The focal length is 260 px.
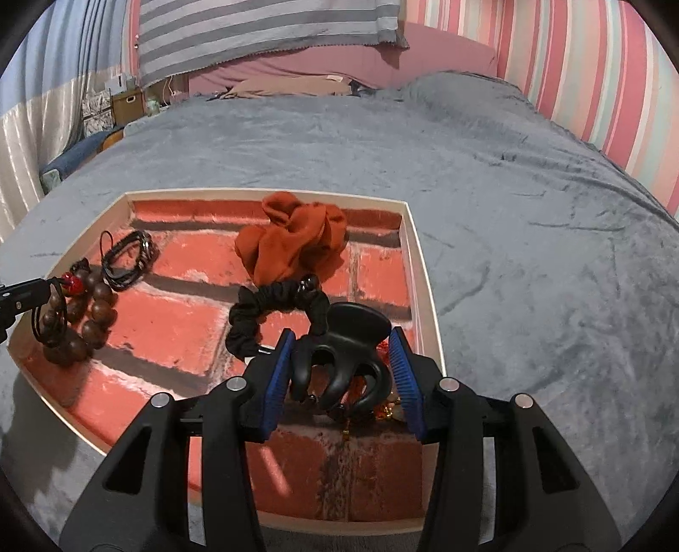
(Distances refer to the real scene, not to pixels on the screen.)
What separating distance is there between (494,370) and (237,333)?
0.168 meters

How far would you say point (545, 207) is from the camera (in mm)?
298

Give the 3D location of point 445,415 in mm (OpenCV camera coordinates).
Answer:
(32, 43, 65)

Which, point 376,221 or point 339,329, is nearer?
point 339,329

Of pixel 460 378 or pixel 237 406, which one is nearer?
pixel 237 406

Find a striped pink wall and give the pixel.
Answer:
(594, 85)

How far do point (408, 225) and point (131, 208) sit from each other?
31.9cm

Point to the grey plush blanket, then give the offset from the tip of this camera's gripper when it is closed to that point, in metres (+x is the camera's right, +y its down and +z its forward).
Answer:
(530, 237), offset (0.231, -0.076, 0.127)

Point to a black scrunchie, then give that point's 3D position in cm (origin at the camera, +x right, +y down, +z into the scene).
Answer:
(270, 305), at (-4.5, 2.3, 16.7)

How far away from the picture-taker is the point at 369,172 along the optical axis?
35.8 centimetres

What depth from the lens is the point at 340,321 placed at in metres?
0.120

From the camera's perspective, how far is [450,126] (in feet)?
2.210

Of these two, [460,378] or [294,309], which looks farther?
[294,309]

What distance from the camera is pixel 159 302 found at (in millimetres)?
167

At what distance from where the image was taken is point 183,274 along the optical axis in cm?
19.1

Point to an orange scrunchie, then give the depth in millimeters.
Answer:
[293,244], 163 millimeters

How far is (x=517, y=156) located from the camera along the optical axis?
0.431 meters

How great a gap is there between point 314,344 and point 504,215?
313 mm

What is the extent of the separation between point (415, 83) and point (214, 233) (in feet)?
4.403

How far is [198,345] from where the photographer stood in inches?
5.82

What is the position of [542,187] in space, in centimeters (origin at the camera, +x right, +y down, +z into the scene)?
(34.9, -14.2, 33.6)
